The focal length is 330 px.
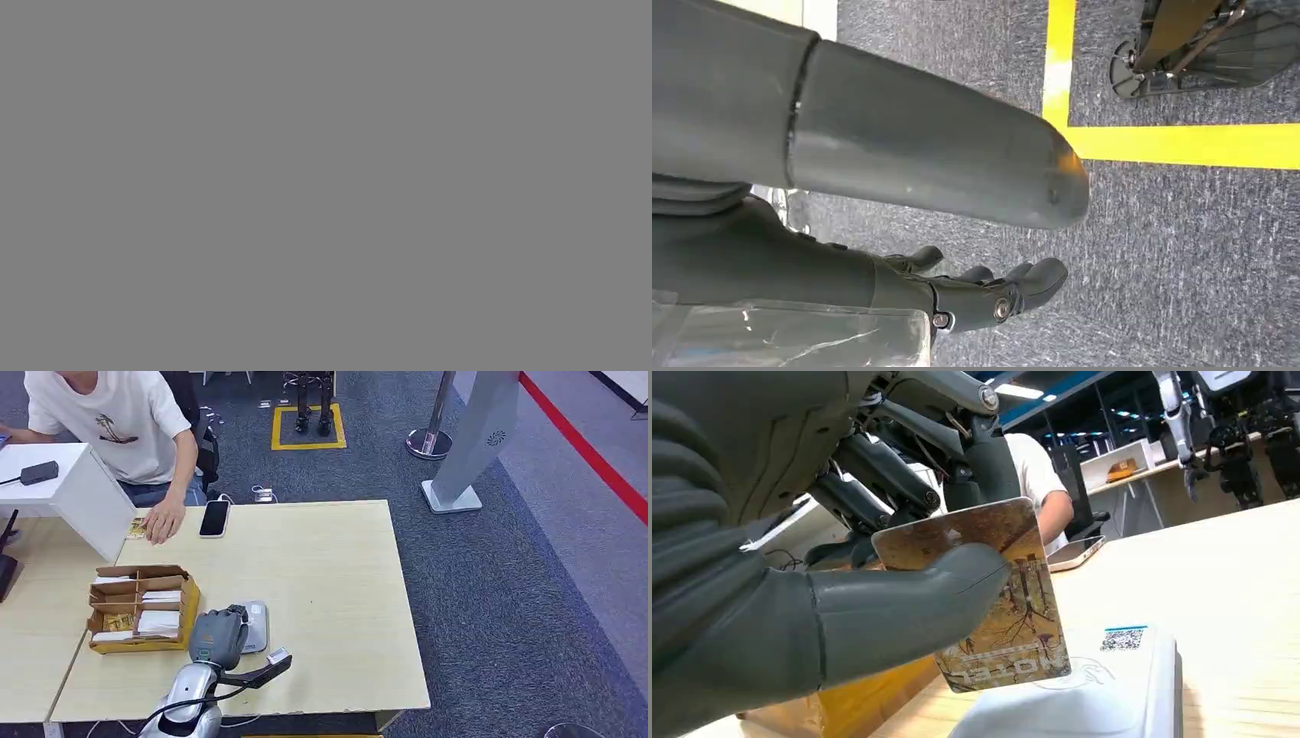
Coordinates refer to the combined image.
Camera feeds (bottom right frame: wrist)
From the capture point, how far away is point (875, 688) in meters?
0.24

